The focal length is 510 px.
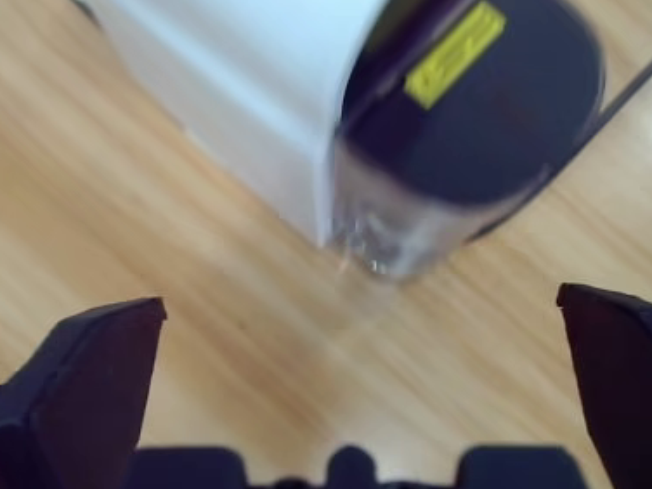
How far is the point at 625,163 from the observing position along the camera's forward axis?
1.232 feet

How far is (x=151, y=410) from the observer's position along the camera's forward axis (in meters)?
0.33

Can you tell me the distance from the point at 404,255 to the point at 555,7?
13.7 centimetres

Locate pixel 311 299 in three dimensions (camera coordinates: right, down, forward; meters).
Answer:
(-0.010, 0.037, 0.347)

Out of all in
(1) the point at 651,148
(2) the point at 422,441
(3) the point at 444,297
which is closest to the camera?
(2) the point at 422,441

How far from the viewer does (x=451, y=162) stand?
19.3 cm

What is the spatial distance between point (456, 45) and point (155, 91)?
8.60 inches

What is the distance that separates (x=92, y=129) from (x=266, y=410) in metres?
0.23

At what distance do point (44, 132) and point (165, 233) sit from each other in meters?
0.11

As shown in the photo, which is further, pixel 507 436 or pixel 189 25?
pixel 507 436

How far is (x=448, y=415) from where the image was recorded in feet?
1.07

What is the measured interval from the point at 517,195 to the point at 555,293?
0.19m

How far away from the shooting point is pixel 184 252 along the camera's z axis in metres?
0.35

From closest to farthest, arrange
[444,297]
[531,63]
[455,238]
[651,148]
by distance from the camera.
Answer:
[531,63], [455,238], [444,297], [651,148]

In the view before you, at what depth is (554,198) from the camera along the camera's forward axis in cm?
36.8

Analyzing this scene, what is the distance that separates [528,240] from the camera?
360 mm

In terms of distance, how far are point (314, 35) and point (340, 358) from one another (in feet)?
0.71

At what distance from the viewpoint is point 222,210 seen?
0.36 meters

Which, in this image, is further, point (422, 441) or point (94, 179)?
point (94, 179)

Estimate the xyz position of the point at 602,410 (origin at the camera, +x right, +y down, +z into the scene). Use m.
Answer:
(0.053, 0.031, 0.093)

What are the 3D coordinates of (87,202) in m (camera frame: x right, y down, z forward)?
(-0.160, -0.027, 0.363)

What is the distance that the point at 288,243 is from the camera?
0.36 m
